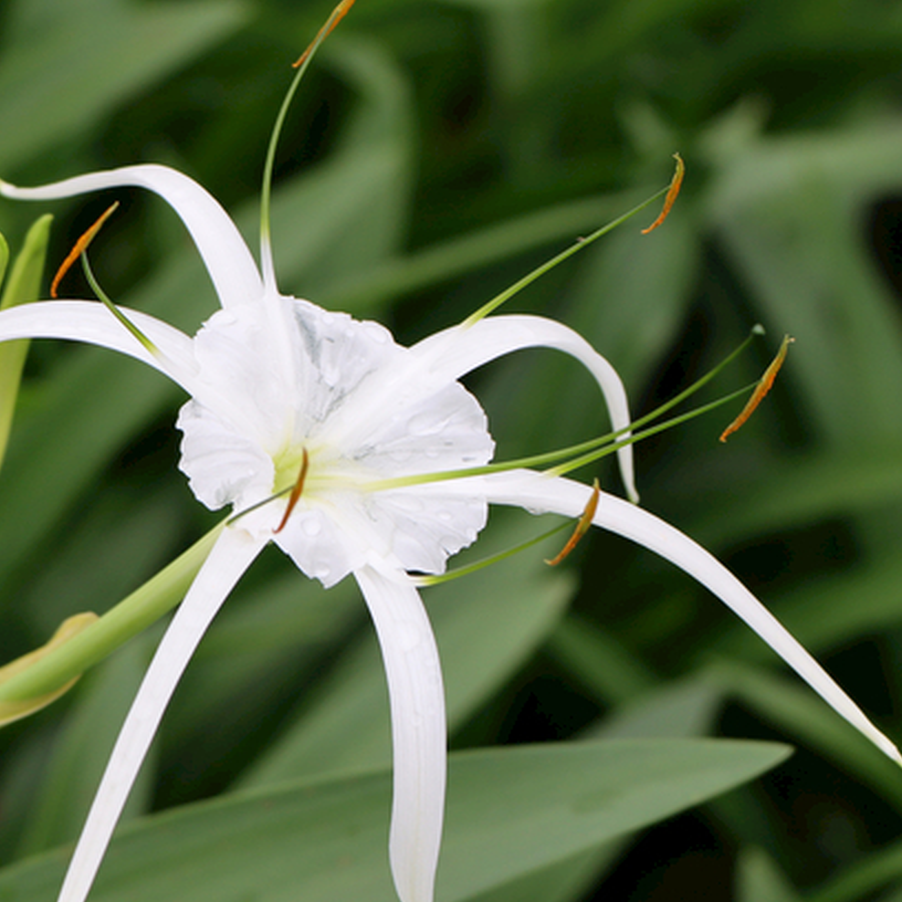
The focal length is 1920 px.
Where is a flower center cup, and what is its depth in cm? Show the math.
Pixel: (341, 436)
Edges: (193, 343), (476, 536)
Size in pixels = sqrt((476 - 193)^2 + (536 - 343)^2) = 343 px
Actual size ≈ 5.6 cm
Distance = focal length * actual size / size in pixels = 1920 * 5.6 / 343 = 31.3 cm
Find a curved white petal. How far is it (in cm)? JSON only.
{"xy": [140, 737], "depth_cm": 27.7}
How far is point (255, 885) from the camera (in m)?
0.438
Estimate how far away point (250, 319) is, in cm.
31.3
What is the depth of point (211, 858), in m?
0.443
